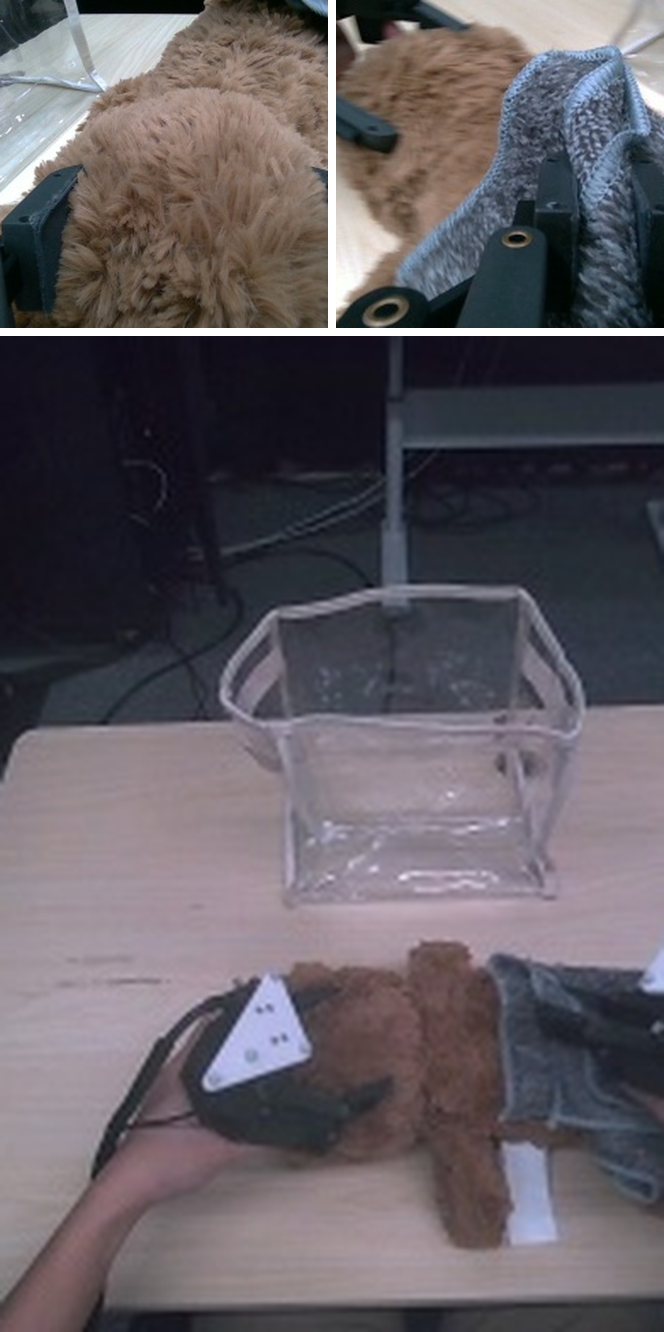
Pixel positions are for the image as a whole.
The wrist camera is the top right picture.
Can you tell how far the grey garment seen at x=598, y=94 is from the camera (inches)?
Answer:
I'd say 4.2 inches.
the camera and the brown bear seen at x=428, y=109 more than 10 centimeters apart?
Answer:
Yes.
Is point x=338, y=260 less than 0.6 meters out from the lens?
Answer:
Yes.
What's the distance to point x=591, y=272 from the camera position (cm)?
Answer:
Point x=591, y=272 sits about 7.7 centimeters away.
